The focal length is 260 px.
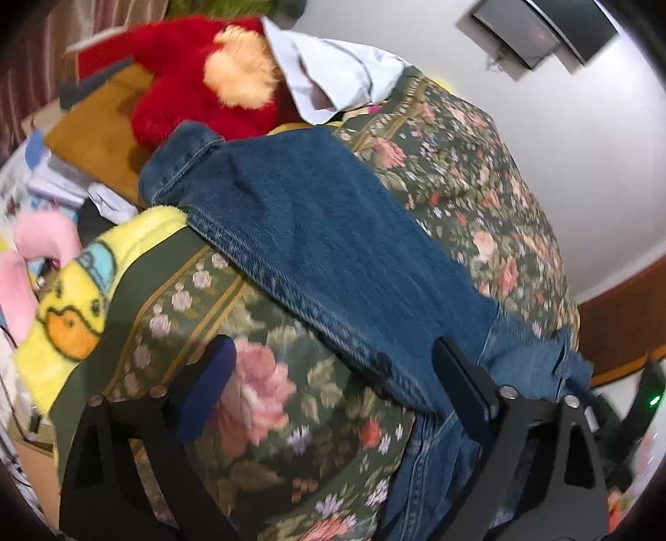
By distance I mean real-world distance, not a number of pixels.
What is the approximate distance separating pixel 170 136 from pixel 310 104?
0.594 feet

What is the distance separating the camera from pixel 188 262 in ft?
0.375

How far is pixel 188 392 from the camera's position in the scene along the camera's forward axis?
0.063 m

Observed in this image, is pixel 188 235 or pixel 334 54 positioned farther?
pixel 334 54

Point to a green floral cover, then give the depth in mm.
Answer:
[465,183], 347 mm

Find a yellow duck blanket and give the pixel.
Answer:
(75, 299)

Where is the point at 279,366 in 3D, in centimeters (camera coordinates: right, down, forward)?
(-2.5, 4.5, 11.0)

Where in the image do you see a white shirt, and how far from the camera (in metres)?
[333, 70], 0.316 metres

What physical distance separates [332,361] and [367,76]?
1.633 ft

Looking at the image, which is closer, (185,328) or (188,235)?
(185,328)

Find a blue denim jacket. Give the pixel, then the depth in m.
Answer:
(316,232), 0.152 m

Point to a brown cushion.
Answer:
(95,128)

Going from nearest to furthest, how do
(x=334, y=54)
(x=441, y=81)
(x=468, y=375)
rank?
1. (x=468, y=375)
2. (x=334, y=54)
3. (x=441, y=81)

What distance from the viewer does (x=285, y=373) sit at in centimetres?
11.0

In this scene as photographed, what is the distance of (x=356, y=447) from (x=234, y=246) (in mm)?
131

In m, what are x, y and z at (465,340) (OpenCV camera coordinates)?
(0.126, 0.069, 0.215)

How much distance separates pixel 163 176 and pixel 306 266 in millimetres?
146

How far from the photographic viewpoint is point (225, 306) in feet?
0.369

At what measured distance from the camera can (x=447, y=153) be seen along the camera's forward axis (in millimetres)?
379

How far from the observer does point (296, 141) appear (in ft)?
0.592

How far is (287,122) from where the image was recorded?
286 mm

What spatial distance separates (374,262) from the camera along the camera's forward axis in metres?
0.169

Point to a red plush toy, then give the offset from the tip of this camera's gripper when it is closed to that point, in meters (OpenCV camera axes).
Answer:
(195, 83), offset (-0.144, -0.227, 0.055)
